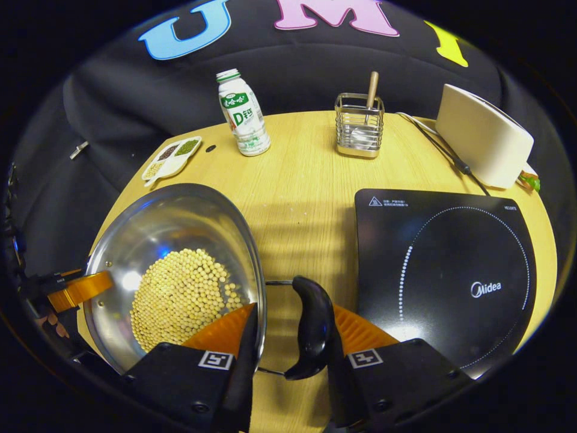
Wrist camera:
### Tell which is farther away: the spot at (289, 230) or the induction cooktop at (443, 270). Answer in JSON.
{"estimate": "spot at (289, 230)"}

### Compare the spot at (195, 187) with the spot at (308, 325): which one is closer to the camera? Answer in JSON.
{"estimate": "spot at (308, 325)"}

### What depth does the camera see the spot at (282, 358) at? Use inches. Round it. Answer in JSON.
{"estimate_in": 6}

